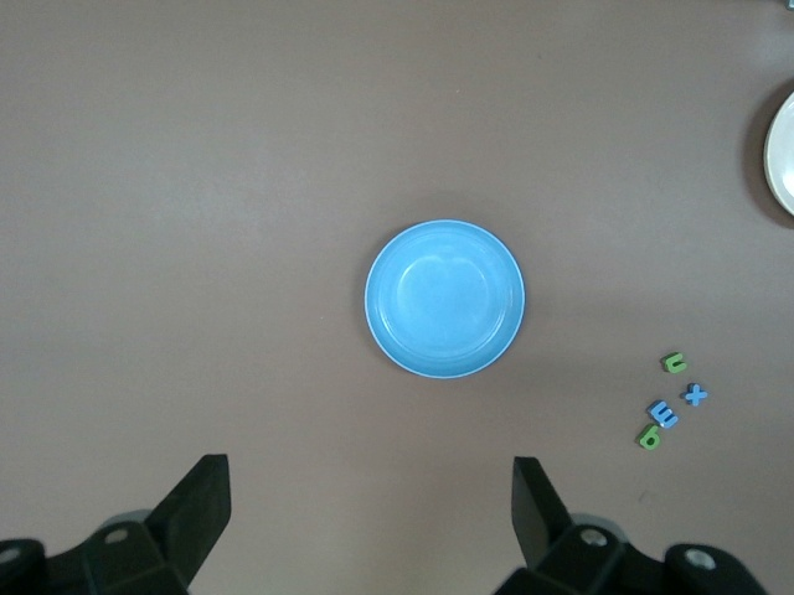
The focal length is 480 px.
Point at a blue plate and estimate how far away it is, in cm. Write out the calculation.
Pixel: (444, 285)
Edge pixels: (365, 298), (524, 298)
Size in pixels = 524 - 365 = 159 px
Physical size ~ 19.9 cm
Depth = focal length * physical size / size in pixels = 480 * 19.9 / 159 = 60.1 cm
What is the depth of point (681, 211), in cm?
62.2
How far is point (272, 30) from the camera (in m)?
0.585
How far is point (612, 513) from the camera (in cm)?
66.6
